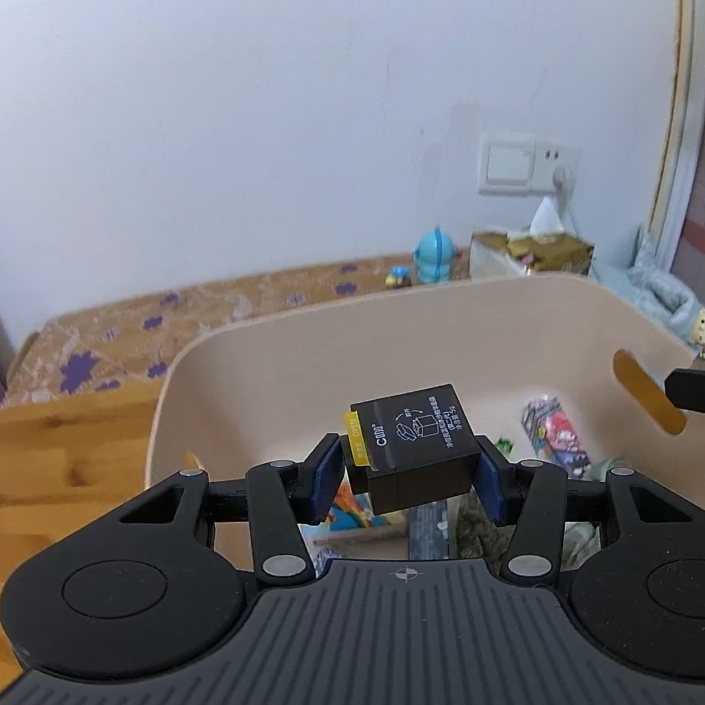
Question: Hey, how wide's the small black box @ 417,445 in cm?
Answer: 4.2

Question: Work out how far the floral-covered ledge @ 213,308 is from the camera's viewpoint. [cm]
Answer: 47.4

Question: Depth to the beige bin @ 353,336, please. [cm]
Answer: 26.7

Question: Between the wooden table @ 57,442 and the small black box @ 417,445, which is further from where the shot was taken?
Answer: wooden table

